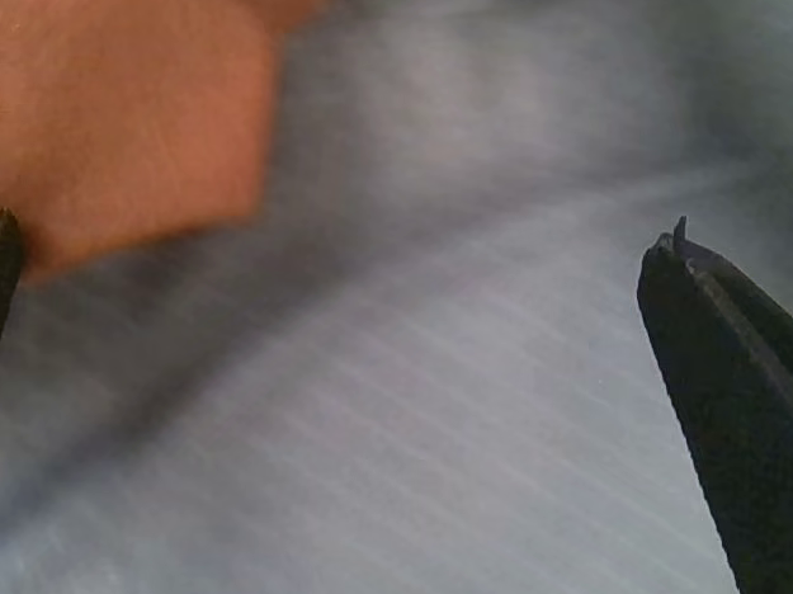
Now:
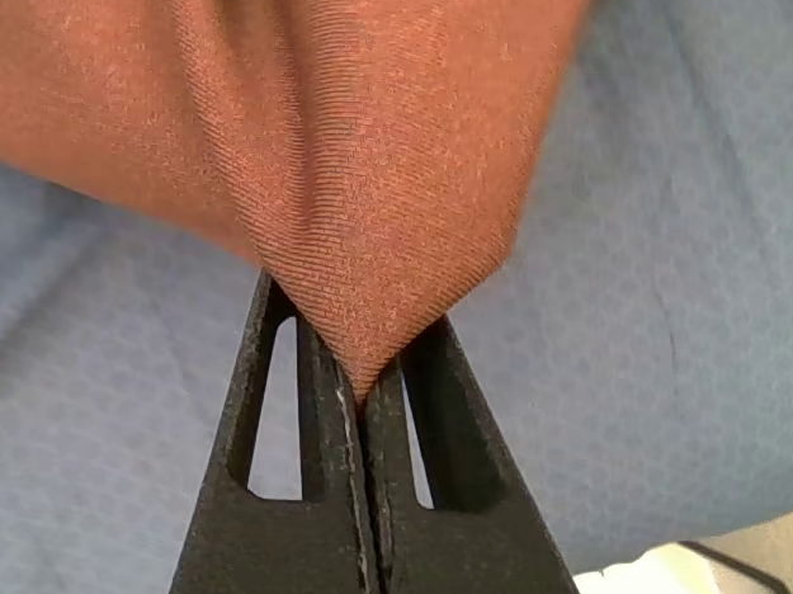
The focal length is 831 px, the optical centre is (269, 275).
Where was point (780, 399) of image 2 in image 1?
out of view
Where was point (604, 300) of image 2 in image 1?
out of view
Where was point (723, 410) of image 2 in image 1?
out of view
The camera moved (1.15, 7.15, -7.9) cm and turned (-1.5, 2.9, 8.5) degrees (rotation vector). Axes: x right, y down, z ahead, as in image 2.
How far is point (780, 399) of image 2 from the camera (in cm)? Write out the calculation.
In image 1: out of view, so can't triangulate
Depth by eye: about 25.5 cm
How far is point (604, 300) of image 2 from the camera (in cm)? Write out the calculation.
In image 1: out of view, so can't triangulate
Depth by eye: about 24.9 cm
